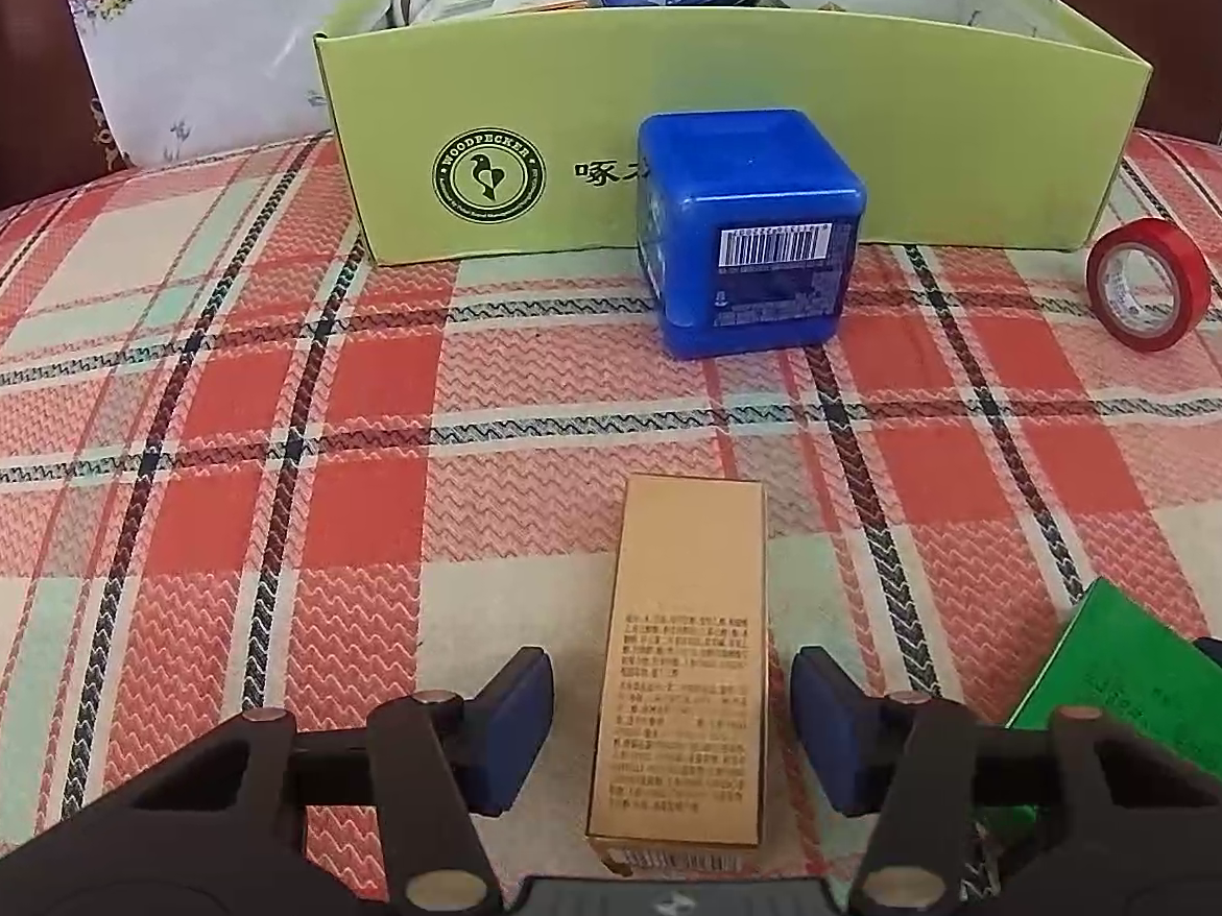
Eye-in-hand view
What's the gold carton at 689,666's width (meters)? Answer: 0.029 meters
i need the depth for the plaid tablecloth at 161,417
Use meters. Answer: 0.208 meters
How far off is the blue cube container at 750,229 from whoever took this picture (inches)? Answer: 7.6 inches
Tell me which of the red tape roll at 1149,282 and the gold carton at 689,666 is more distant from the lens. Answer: The red tape roll
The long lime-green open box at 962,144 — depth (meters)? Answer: 0.237 meters
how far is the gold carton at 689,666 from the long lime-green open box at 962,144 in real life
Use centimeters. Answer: 20.4 centimeters
